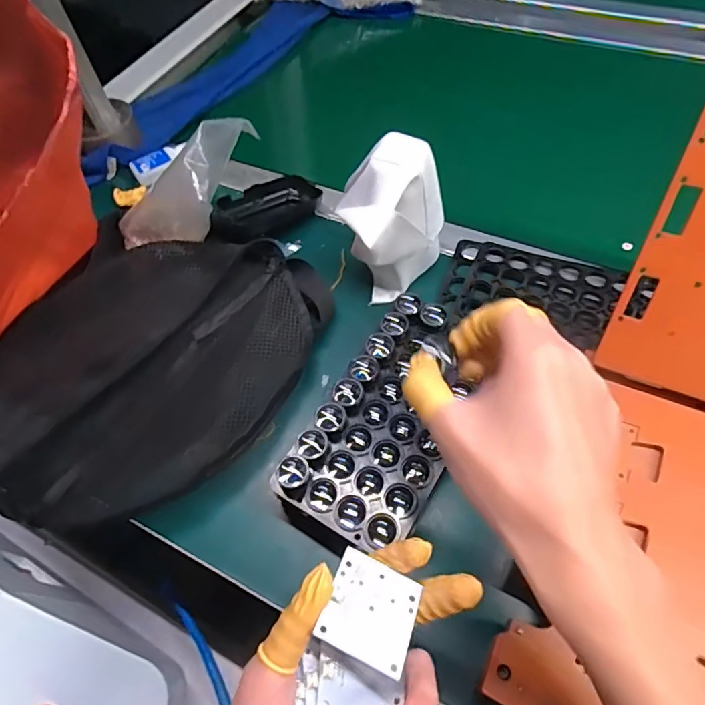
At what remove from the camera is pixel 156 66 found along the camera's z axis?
2.423 ft

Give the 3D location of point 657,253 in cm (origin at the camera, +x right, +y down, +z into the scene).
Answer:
(20.5, -6.7, 33.4)

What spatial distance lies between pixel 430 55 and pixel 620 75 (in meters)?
0.29

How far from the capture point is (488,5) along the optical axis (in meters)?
0.75

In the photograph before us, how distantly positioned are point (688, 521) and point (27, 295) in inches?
21.08

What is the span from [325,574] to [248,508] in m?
0.18

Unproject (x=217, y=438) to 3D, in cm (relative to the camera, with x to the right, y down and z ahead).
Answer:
(-10.3, 6.6, 38.2)

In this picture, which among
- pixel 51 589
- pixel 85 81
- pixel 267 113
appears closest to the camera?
pixel 51 589

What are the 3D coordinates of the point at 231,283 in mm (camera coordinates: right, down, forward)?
(-110, -63, 450)

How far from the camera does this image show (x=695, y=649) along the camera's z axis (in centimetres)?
28.3

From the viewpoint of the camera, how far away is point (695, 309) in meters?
0.33

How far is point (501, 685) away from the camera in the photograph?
284 mm

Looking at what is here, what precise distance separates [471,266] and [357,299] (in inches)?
4.48

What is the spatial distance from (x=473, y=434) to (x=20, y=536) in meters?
0.59

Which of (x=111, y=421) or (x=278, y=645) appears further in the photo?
(x=111, y=421)

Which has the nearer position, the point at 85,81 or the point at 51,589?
the point at 51,589

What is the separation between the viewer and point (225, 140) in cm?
44.4

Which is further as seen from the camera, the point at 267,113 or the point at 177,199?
the point at 267,113

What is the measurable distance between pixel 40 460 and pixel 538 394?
1.203 ft

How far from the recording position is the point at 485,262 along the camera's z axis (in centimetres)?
47.7

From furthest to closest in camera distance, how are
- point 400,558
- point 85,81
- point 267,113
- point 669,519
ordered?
point 267,113, point 85,81, point 669,519, point 400,558

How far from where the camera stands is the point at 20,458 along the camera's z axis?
0.37 metres

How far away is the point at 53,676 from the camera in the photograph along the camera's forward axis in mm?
384
